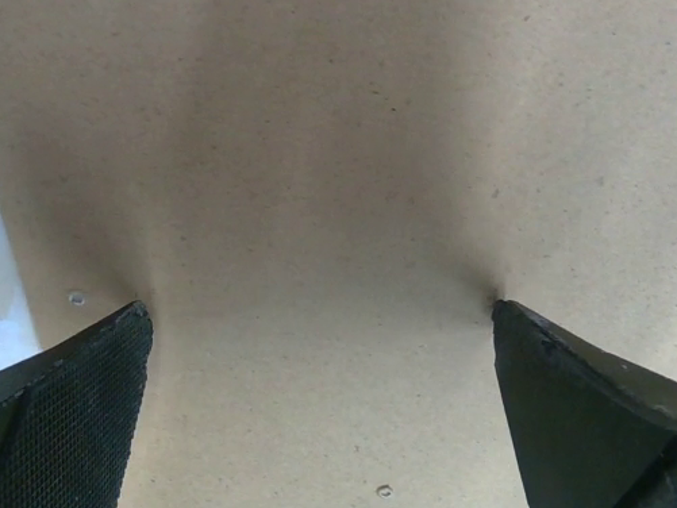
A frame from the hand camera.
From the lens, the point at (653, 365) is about 7.5 in away.
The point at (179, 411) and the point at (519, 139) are 4.8 in apart.
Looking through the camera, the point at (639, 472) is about 3.3 in away.
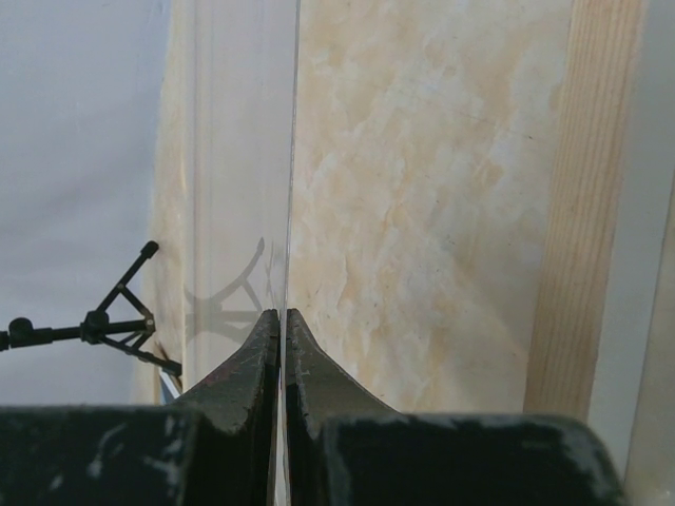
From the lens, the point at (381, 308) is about 7.5 in away.
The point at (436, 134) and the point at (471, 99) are 0.7 in apart.
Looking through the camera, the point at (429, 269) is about 6.6 in away.
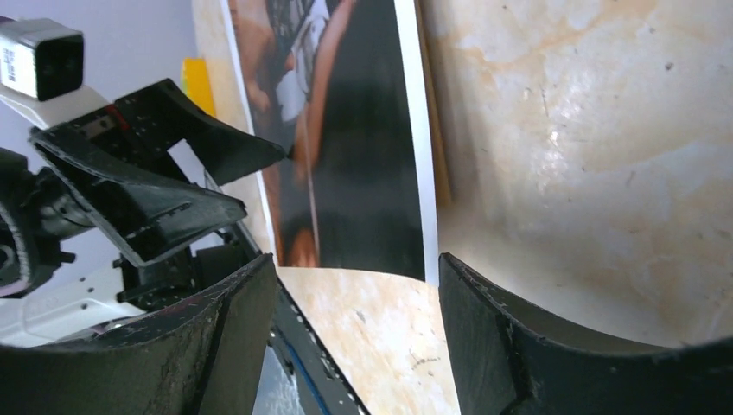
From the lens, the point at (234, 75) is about 17.6 in away.
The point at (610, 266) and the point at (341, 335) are 9.0 in apart.
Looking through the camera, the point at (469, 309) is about 4.2 in away.
